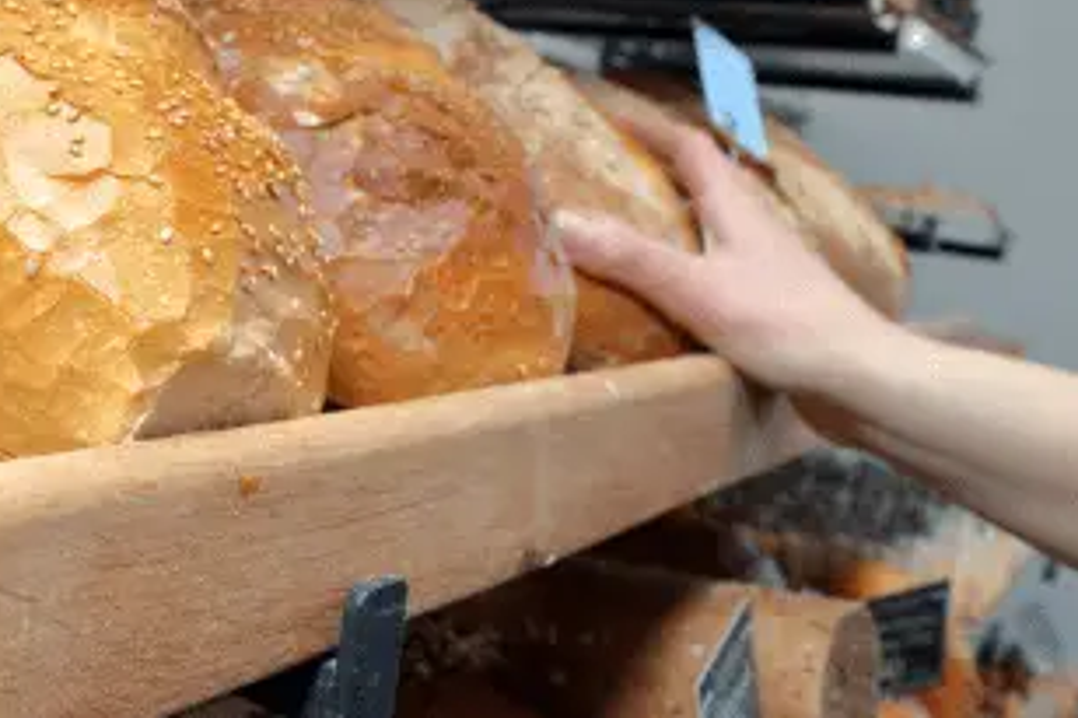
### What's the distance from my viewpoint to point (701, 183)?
107.1 centimetres.

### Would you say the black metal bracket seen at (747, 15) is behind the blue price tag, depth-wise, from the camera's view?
Yes.

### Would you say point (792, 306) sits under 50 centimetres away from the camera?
No.

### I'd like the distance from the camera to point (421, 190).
84.1 centimetres.

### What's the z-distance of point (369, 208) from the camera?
83.0 centimetres.

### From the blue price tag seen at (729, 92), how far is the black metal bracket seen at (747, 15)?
21.0 centimetres.

